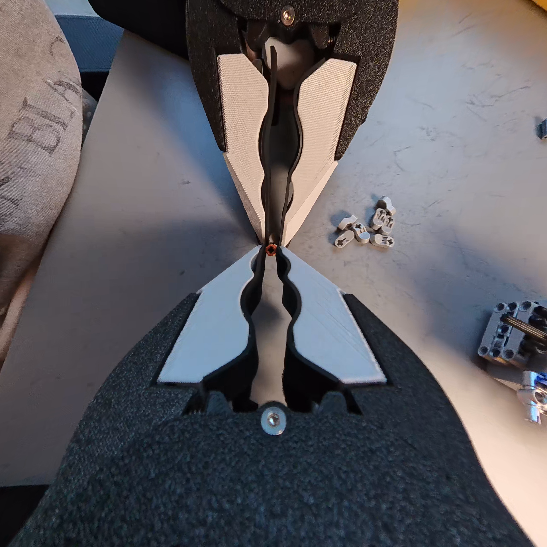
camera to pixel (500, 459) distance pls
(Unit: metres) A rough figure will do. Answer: 0.14 metres
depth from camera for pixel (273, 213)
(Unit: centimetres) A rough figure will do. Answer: 18 centimetres
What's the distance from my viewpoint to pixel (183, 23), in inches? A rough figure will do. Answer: 7 inches
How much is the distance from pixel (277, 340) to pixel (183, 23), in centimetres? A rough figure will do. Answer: 27 centimetres
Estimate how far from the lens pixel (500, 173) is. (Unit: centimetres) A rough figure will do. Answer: 18 centimetres
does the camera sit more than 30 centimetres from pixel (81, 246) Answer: no
